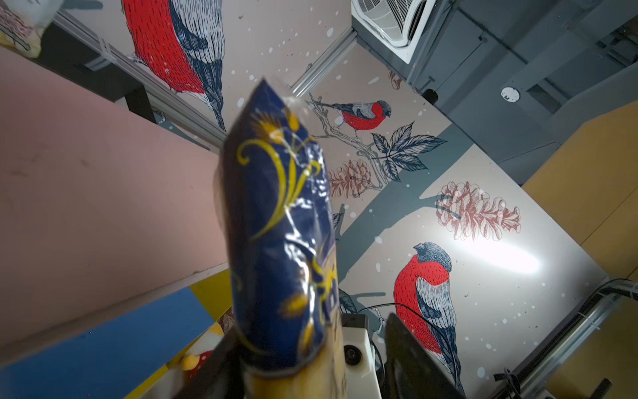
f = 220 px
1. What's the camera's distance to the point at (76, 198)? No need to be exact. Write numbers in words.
one hundred twenty millimetres
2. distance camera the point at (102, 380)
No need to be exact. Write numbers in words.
two hundred eighty-six millimetres
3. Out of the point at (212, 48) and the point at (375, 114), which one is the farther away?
the point at (375, 114)
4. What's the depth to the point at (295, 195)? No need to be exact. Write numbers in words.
sixty-six millimetres
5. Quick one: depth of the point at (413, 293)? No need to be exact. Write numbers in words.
six hundred sixty-two millimetres
